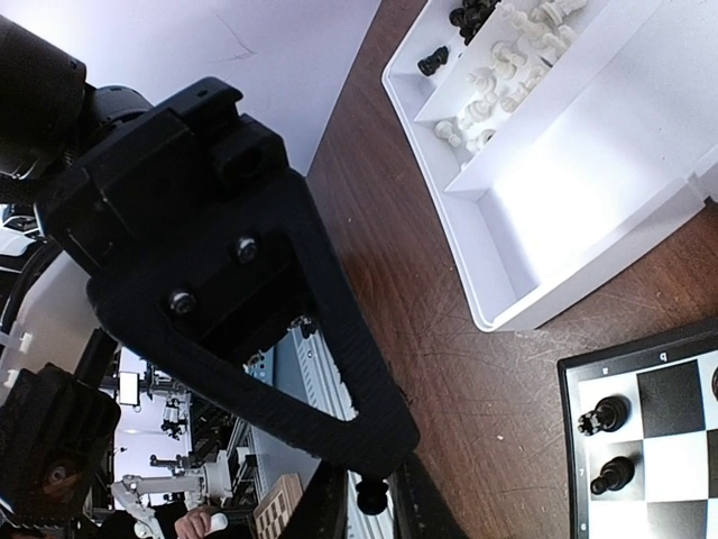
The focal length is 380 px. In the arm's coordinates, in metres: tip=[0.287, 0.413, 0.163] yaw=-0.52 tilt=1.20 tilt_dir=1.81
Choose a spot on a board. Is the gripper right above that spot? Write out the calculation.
Board: at (664, 375)
Where the gripper would land: (575, 425)
Offset right in the image ≈ 0.035 m
Offset up in the image ≈ 0.015 m
Image right, in the arm's axes = (cos(yaw), sin(yaw)) = (cos(-0.52), sin(-0.52)) = (0.868, -0.497)
Image up, in the arm's axes = (-sin(yaw), cos(yaw)) = (0.497, 0.868)
Move = offset right * image right + offset up * image up = 0.035 * (0.868, -0.497) + 0.015 * (0.497, 0.868) = (0.038, -0.004) m
Goal = tip + move = (0.287, 0.413) + (0.038, -0.004) = (0.325, 0.409) m
Length of the move = sqrt(0.038^2 + (-0.004)^2) = 0.038 m
Lined up (within 0.02 m)? 0.038 >= 0.02, so no
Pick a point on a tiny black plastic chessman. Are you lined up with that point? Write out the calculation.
Tiny black plastic chessman: at (617, 474)
Where the gripper would land: (575, 425)
Offset right in the image ≈ 0.011 m
Offset up in the image ≈ -0.029 m
Image right, in the arm's axes = (cos(yaw), sin(yaw)) = (cos(-0.52), sin(-0.52)) = (0.868, -0.497)
Image up, in the arm's axes = (-sin(yaw), cos(yaw)) = (0.497, 0.868)
Move = offset right * image right + offset up * image up = 0.011 * (0.868, -0.497) + (-0.029) * (0.497, 0.868) = (-0.005, -0.031) m
Goal = tip + move = (0.287, 0.413) + (-0.005, -0.031) = (0.282, 0.382) m
Length of the move = sqrt((-0.005)^2 + (-0.031)^2) = 0.031 m
Lined up (within 0.02 m)? 0.031 >= 0.02, so no
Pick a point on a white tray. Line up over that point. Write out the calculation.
White tray: at (585, 180)
Where the gripper would land: (575, 425)
Offset right in the image ≈ 0.009 m
Offset up in the image ≈ 0.127 m
Image right, in the arm's axes = (cos(yaw), sin(yaw)) = (cos(-0.52), sin(-0.52)) = (0.868, -0.497)
Image up, in the arm's axes = (-sin(yaw), cos(yaw)) = (0.497, 0.868)
Move = offset right * image right + offset up * image up = 0.009 * (0.868, -0.497) + 0.127 * (0.497, 0.868) = (0.071, 0.106) m
Goal = tip + move = (0.287, 0.413) + (0.071, 0.106) = (0.358, 0.519) m
Length of the move = sqrt(0.071^2 + 0.106^2) = 0.128 m
Lined up to begin with (within 0.02 m)? 0.128 >= 0.02, so no
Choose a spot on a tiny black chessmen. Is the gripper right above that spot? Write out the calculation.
Tiny black chessmen: at (432, 62)
Where the gripper would land: (575, 425)
Offset right in the image ≈ -0.086 m
Offset up in the image ≈ 0.302 m
Image right, in the arm's axes = (cos(yaw), sin(yaw)) = (cos(-0.52), sin(-0.52)) = (0.868, -0.497)
Image up, in the arm's axes = (-sin(yaw), cos(yaw)) = (0.497, 0.868)
Move = offset right * image right + offset up * image up = -0.086 * (0.868, -0.497) + 0.302 * (0.497, 0.868) = (0.075, 0.305) m
Goal = tip + move = (0.287, 0.413) + (0.075, 0.305) = (0.362, 0.718) m
Length of the move = sqrt(0.075^2 + 0.305^2) = 0.314 m
Lined up (within 0.02 m)? 0.314 >= 0.02, so no
